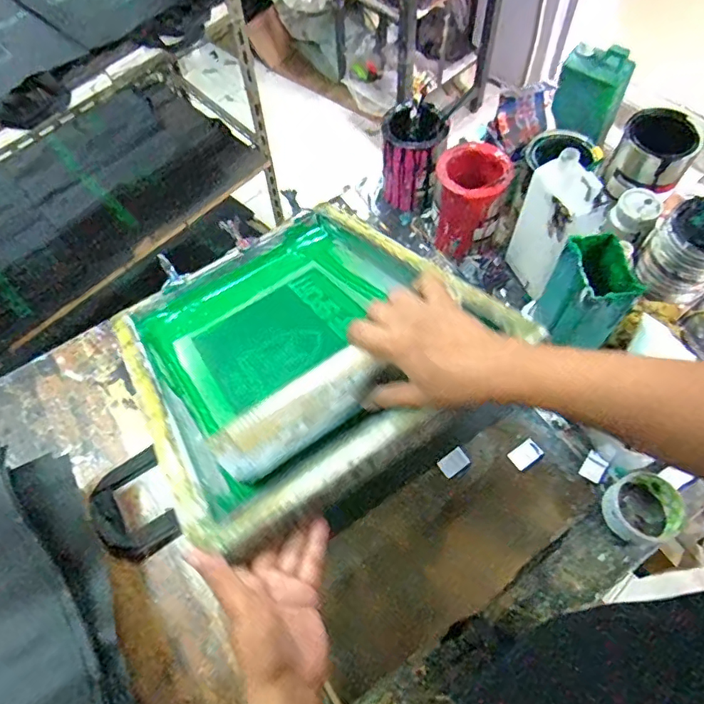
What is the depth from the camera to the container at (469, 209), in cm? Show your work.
Opposite edges: (486, 142), (444, 255)
Actual size parallel to the image plane ≈ 18.9 cm
Size in the image = √((486 - 444)² + (255 - 142)²) = 121 px
Focal length ≈ 510 px
Depth = focal length × actual size / size in the image = 510 × 18.9 / 121 = 79.7 cm
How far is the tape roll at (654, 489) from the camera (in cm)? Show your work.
Opposite edges: (601, 508), (685, 508)
Actual size parallel to the image plane ≈ 10.7 cm
Size in the image = 685 - 601 = 84 px
Depth = focal length × actual size / size in the image = 510 × 10.7 / 84 = 65.0 cm
